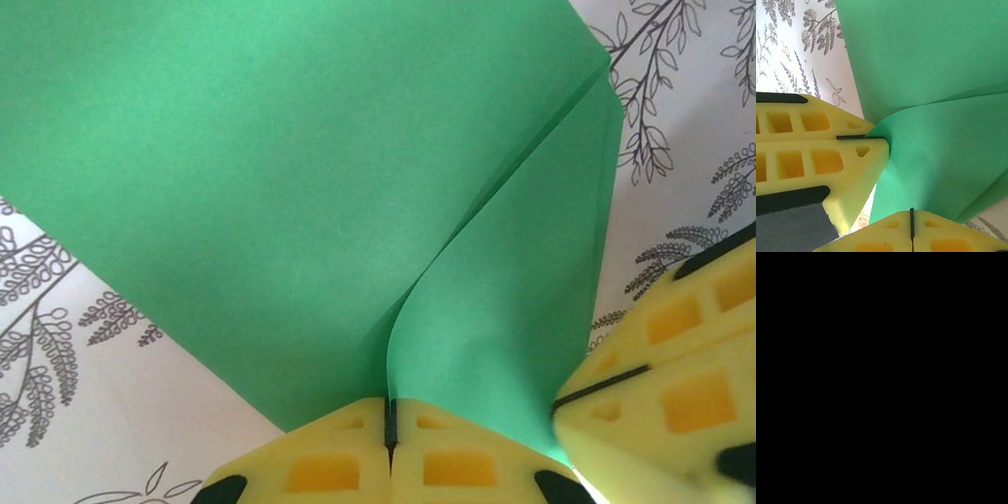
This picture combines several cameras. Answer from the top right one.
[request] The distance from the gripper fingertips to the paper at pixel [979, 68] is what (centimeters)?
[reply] about 6.0 cm
